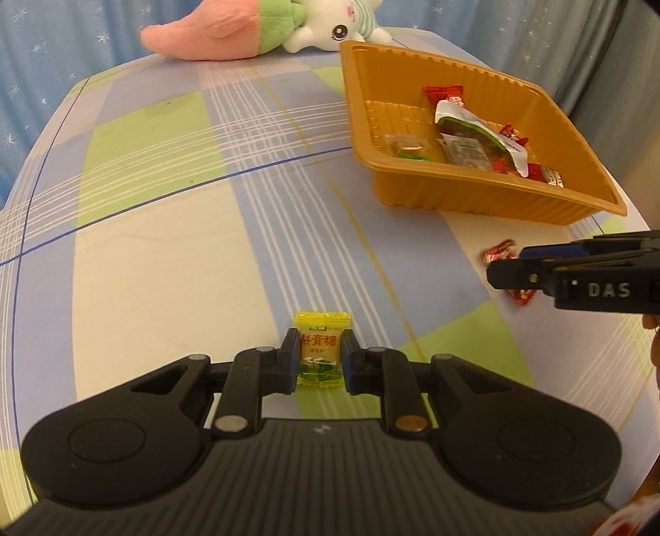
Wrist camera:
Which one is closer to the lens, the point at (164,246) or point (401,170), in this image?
Point (401,170) is the nearer one.
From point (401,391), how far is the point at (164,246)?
About 19.3 cm.
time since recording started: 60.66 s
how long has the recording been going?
it's been going for 60.66 s.
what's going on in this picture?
a black gripper is closing around a small yellow packet on a checked tablecloth, with an orange basket of wrapped snacks, another gripper and some plush toys further back.
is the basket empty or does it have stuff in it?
it has a few wrapped snacks in it, but it's not full.
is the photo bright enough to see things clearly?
yes, it's well lit and most things are easy to make out.
